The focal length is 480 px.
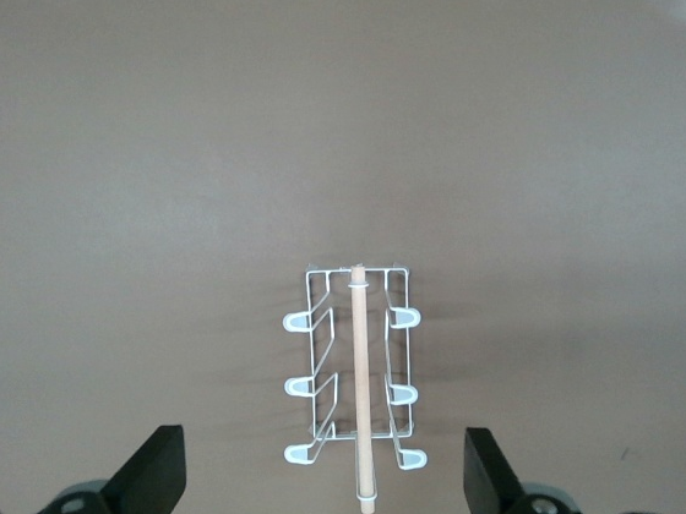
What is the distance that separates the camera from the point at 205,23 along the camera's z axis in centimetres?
63.0

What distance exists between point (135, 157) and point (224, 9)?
22.5 centimetres

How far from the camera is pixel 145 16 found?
0.632 metres

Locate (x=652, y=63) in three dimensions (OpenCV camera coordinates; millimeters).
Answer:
(402, -252, 613)

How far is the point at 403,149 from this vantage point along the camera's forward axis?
24.65 inches

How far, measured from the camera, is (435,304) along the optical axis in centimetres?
63.1

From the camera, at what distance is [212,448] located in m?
0.646

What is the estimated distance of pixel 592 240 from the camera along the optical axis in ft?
2.041

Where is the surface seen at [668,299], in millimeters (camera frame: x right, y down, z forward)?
(437, 57, 621)

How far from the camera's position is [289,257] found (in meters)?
0.635

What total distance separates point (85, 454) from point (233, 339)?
26.6 cm

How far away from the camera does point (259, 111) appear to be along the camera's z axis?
63.1 cm

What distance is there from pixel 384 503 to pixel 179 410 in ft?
1.018

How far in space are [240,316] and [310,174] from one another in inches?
8.31

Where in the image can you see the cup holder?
(354, 371)
